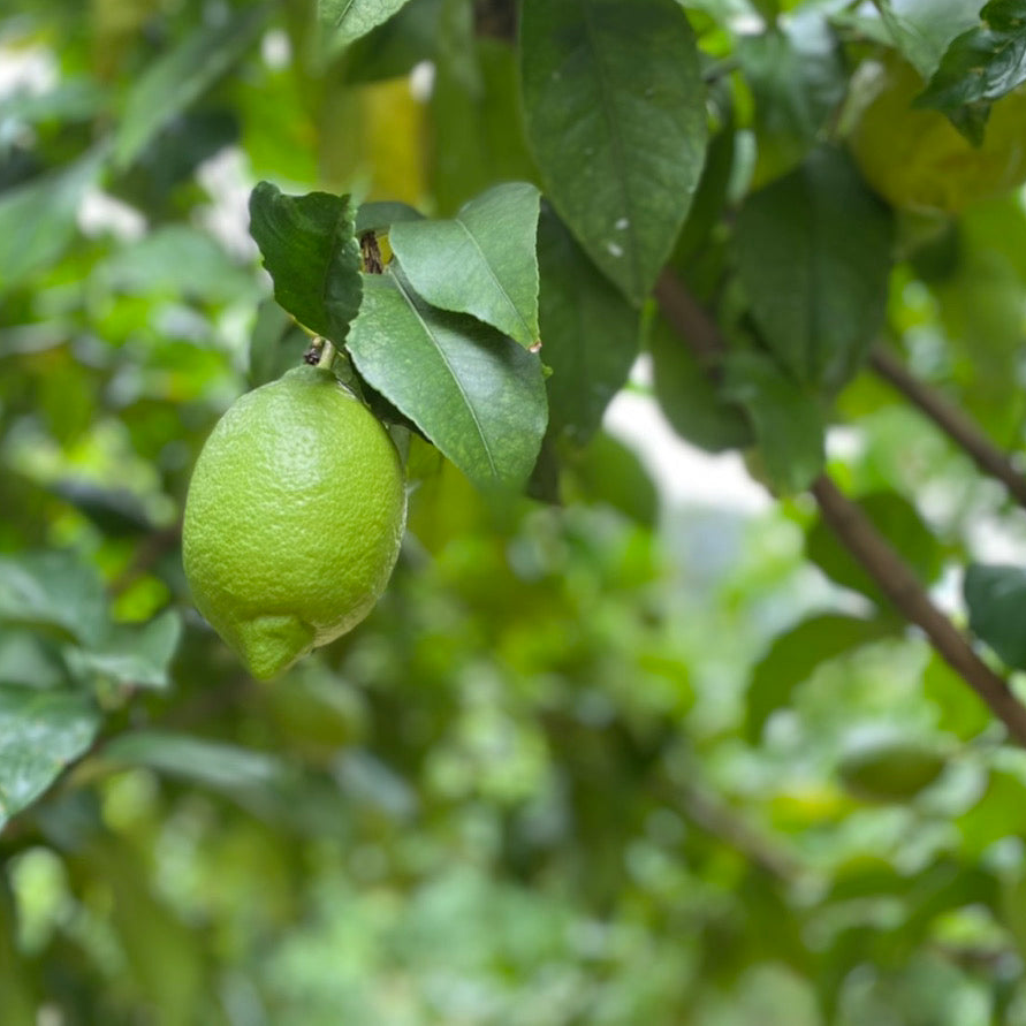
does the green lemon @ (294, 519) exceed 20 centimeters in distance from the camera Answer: Yes.
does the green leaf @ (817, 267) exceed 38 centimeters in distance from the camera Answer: Yes.
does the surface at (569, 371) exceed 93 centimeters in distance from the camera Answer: No.
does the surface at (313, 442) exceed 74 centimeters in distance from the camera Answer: No.
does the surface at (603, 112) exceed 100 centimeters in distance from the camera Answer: No.
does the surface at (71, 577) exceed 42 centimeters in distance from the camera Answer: Yes.
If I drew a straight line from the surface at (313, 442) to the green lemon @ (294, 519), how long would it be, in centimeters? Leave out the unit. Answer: 2.1
